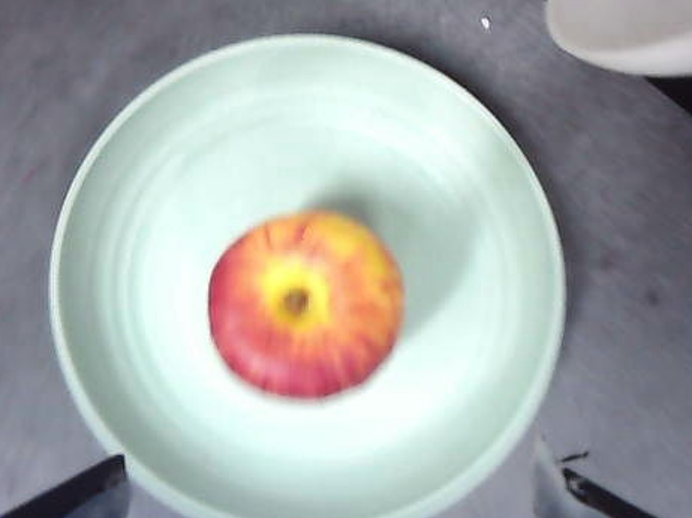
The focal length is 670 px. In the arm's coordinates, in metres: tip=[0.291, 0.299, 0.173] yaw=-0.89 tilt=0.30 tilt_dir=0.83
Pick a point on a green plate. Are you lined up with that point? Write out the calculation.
Green plate: pixel (280, 125)
Where the gripper would land: (347, 397)
Gap right in the image ≈ -0.030 m
Gap up in the image ≈ 0.104 m
Image right, in the arm's axes = (cos(yaw), sin(yaw)) = (cos(-0.89), sin(-0.89)) = (0.629, -0.777)
Image up, in the arm's axes = (-sin(yaw), cos(yaw)) = (0.777, 0.629)
Move = gap right × image right + gap up × image up = -0.030 × (0.629, -0.777) + 0.104 × (0.777, 0.629) = (0.062, 0.089) m
Goal = tip + move = (0.291, 0.299) + (0.062, 0.089) = (0.353, 0.388) m
Length of the move = √(0.062² + 0.089²) = 0.108 m
Lined up (within 0.02 m)? 0.108 ≥ 0.02, so no
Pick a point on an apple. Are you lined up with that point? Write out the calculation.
Apple: pixel (306, 289)
Where the gripper would land: (347, 397)
Gap right in the image ≈ -0.014 m
Gap up in the image ≈ 0.037 m
Image right, in the arm's axes = (cos(yaw), sin(yaw)) = (cos(-0.89), sin(-0.89)) = (0.629, -0.777)
Image up, in the arm's axes = (-sin(yaw), cos(yaw)) = (0.777, 0.629)
Move = gap right × image right + gap up × image up = -0.014 × (0.629, -0.777) + 0.037 × (0.777, 0.629) = (0.020, 0.034) m
Goal = tip + move = (0.291, 0.299) + (0.020, 0.034) = (0.311, 0.333) m
Length of the move = √(0.020² + 0.034²) = 0.039 m
Lined up (within 0.02 m)? 0.039 ≥ 0.02, so no
